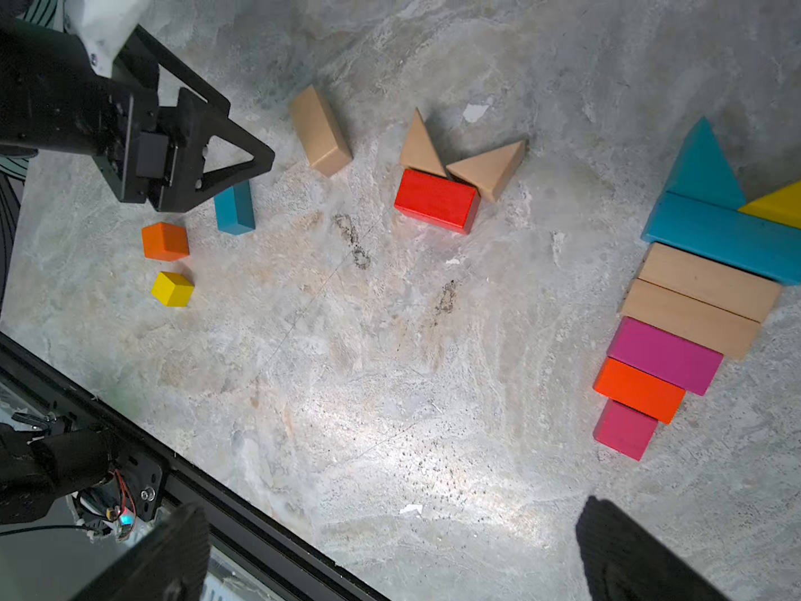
### Left/right offset of the teal wedge at 704,164 with respect to the end effector?
[A] right 19.7 centimetres [B] left 19.7 centimetres
A

### Distance the end effector must still advance to come level with the teal wedge at 704,164?
[A] 19.8 centimetres [B] 49.8 centimetres [C] 31.4 centimetres [D] 12.4 centimetres
A

### Find: distance between gripper tips and the carrot at 698,294.
[A] 26.9 centimetres [B] 58.2 centimetres
A

### closer to the fingers: the yellow cube at 172,288 or the pink cube at 625,428
[A] the yellow cube [B] the pink cube
B

### Relative to the claw's center line in the wrist camera, how far up or down is the teal wedge at 704,164?
[A] up 7.0 centimetres [B] down 7.0 centimetres
A

### In a straight line, how far is the orange cube at 165,239 from the fingertips?
[A] 23.1 centimetres [B] 39.2 centimetres [C] 66.3 centimetres [D] 13.7 centimetres
B

